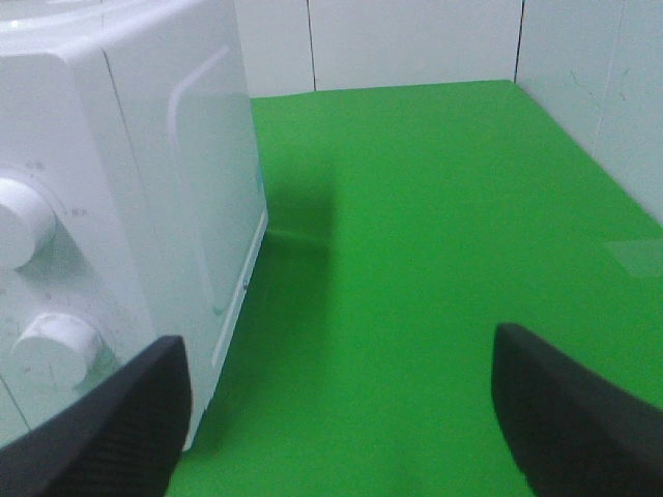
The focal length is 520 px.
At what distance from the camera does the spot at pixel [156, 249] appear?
266 mm
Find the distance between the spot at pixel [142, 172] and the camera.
247 mm
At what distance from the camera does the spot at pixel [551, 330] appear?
384 mm
